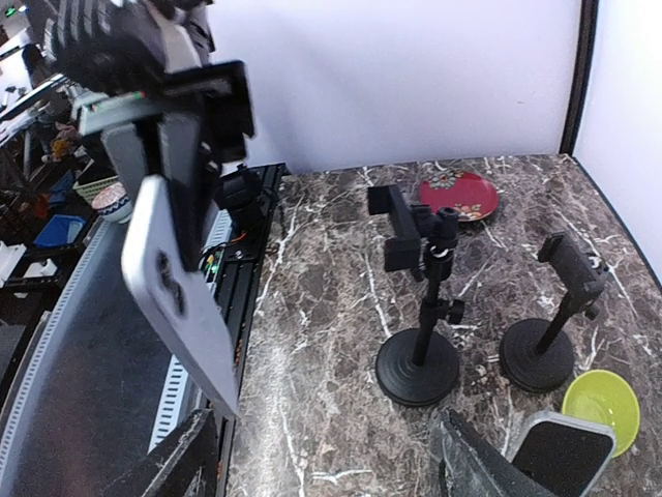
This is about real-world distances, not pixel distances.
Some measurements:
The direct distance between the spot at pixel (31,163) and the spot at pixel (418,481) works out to three hundred ninety-three centimetres.
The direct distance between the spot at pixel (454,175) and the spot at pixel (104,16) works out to seventy-one centimetres.
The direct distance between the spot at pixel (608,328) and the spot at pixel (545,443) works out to thirty-six centimetres.
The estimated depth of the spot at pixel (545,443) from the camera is eighteen centimetres.
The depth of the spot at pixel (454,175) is sixty-nine centimetres.
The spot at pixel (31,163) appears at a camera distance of two hundred sixty-three centimetres.
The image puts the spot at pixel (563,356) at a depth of thirty-nine centimetres.
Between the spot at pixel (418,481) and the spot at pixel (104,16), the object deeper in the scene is the spot at pixel (418,481).
